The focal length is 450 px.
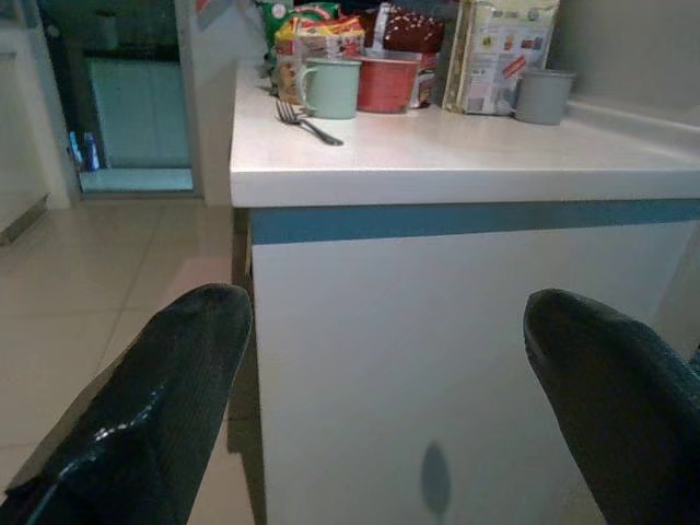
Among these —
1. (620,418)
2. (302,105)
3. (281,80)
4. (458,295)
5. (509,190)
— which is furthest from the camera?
(281,80)

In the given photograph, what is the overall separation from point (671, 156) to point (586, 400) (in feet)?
2.134

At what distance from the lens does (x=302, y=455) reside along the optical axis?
612mm

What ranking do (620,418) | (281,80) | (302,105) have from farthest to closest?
(281,80), (302,105), (620,418)

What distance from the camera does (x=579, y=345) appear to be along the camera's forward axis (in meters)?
0.082

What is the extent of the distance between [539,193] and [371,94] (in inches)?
15.06

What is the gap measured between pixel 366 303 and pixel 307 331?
2.94 inches

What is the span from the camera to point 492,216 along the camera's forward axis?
0.496m

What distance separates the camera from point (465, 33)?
0.775m

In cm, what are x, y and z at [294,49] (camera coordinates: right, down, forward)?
(-10.0, -36.4, 75.3)

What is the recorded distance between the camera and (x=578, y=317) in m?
0.085

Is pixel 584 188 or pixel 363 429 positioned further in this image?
pixel 363 429

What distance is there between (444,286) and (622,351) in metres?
0.459

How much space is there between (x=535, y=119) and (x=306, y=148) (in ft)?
1.571

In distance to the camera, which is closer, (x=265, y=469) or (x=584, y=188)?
(x=584, y=188)

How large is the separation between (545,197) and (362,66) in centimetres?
40.6

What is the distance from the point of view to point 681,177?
1.711ft

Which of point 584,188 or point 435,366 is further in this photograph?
point 435,366

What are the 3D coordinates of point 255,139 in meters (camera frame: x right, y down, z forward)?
(-0.111, -0.142, 0.506)

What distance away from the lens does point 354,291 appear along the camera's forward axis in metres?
0.501

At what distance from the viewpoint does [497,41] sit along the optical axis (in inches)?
29.92

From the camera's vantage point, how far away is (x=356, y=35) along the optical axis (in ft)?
2.622

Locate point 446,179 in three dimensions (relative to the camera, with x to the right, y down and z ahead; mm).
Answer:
(92, -85, 445)
